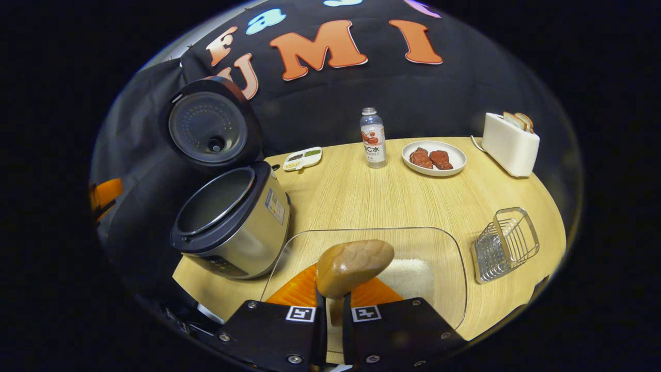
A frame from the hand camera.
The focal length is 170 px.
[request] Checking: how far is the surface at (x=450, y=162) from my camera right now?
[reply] 40.6 cm
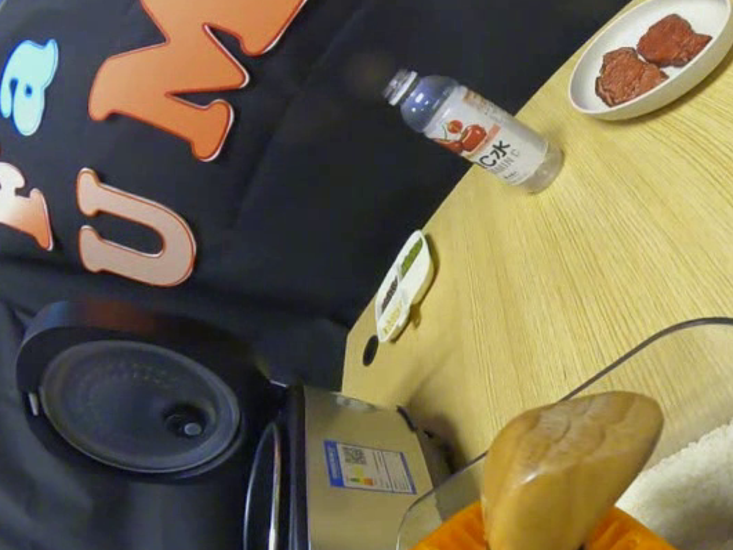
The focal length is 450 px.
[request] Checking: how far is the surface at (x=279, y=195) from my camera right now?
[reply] 77.0 cm
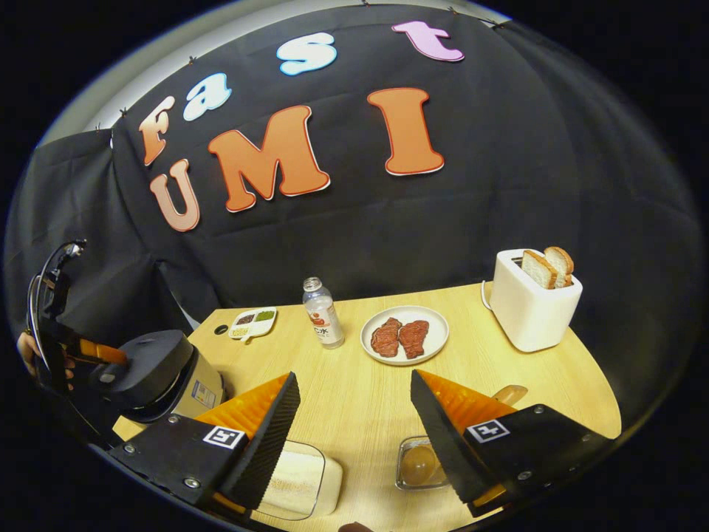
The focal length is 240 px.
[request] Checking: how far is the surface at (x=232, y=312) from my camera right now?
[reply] 83.0 cm
